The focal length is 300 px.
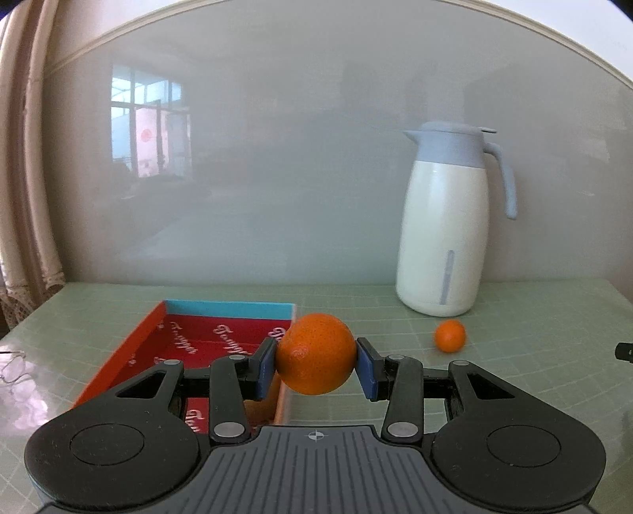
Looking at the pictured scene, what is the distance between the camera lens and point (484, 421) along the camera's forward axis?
0.06 meters

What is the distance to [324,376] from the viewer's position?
0.391 ft

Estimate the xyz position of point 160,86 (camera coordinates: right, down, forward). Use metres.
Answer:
(-0.284, -0.341, 0.405)

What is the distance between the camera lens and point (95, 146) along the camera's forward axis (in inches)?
17.49

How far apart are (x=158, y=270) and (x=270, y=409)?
1.423ft

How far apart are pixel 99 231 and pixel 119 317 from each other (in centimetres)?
25.5

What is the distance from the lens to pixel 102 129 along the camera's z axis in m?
0.43

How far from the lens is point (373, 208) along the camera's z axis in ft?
1.56

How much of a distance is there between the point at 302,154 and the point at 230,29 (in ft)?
0.90

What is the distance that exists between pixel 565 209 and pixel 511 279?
0.20m

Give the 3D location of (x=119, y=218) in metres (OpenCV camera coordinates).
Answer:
(-0.400, -0.114, 0.500)

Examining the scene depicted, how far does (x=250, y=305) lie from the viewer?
334 millimetres

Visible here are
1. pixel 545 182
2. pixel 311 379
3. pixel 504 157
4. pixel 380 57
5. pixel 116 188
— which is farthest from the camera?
pixel 116 188

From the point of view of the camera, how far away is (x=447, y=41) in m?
0.35

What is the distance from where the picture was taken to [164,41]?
0.37m

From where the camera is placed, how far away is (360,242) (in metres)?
0.50

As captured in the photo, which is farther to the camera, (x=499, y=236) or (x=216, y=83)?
(x=499, y=236)

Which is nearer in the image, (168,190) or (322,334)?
(322,334)

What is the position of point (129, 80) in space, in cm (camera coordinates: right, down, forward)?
(-36.2, -37.4, 39.6)

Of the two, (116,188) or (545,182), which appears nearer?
(545,182)

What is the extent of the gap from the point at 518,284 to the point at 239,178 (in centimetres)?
55.1

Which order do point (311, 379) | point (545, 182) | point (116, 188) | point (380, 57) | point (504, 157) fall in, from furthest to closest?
point (116, 188) → point (545, 182) → point (380, 57) → point (504, 157) → point (311, 379)

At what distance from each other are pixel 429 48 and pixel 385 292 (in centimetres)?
43.0
